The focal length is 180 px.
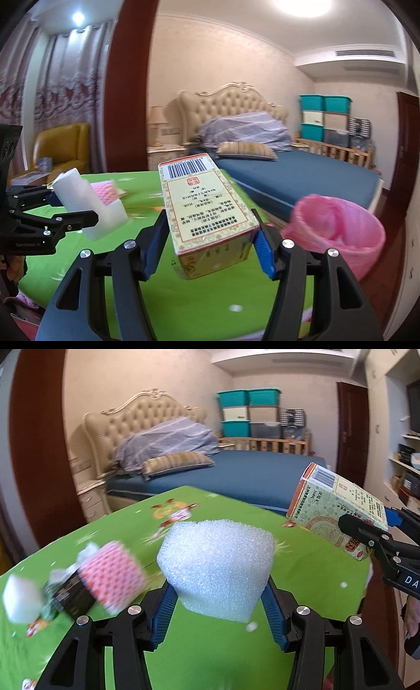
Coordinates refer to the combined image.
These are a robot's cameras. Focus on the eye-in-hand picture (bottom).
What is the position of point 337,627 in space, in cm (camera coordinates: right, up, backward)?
(5.9, -5.0, -5.9)

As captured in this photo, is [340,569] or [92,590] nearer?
[92,590]

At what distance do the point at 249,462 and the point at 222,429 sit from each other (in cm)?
230.7

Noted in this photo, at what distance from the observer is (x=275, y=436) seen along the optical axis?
286.0 cm

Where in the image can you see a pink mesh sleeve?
(111, 574)

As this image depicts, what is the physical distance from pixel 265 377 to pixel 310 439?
1.751 m

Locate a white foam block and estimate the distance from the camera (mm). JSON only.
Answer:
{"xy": [215, 565], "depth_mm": 88}

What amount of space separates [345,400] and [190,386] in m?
2.887

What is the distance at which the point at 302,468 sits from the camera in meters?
1.340

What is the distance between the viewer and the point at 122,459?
5.005ft

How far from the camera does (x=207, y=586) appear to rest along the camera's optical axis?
0.302ft

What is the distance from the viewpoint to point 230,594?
0.094 meters

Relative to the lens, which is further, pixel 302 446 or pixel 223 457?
pixel 302 446

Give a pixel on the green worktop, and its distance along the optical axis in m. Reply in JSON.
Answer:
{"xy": [219, 660], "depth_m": 0.144}

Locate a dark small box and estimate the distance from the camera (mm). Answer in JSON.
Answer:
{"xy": [70, 598], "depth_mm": 171}

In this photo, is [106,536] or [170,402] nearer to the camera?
[106,536]

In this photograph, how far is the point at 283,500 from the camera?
816 millimetres

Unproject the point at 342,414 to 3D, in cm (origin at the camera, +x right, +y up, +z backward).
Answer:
(246.6, 207.8, -240.8)

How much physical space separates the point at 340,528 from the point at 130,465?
5.615 ft

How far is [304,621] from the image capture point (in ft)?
0.200

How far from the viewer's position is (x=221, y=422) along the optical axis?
336.7 cm
